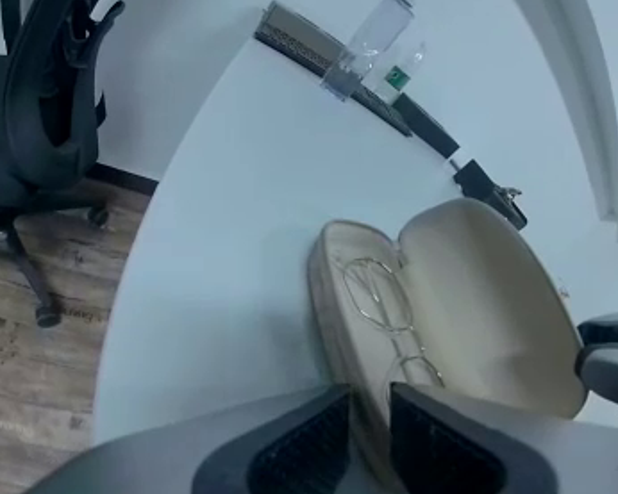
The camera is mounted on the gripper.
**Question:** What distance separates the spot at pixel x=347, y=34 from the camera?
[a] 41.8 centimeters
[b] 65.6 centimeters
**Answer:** b

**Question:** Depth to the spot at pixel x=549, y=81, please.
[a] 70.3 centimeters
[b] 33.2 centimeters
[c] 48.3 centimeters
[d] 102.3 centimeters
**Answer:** a

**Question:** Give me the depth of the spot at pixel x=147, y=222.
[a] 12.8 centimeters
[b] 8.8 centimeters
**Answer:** a

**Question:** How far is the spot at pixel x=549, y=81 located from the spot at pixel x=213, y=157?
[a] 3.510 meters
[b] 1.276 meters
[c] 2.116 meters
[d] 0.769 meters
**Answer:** b

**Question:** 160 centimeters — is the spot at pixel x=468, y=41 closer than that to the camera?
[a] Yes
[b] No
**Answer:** a

